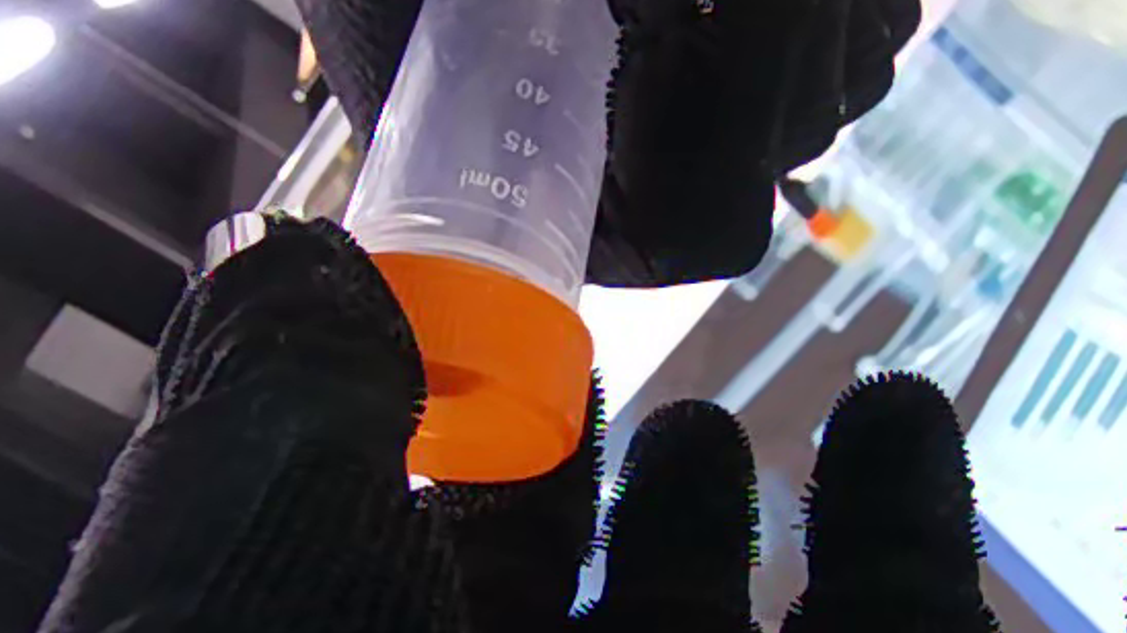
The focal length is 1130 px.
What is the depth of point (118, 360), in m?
4.364
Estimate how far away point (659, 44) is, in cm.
15.1
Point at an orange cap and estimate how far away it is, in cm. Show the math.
Location: (504, 342)
Edges: (476, 265), (512, 480)
Apparent span = √((512 − 476)² + (480 − 265)²) = 218 px
Physical span ≈ 2.6 cm
Distance = focal length × physical span ÷ apparent span = 1130 × 2.6 ÷ 218 = 13.5 cm
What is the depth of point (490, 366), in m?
0.126
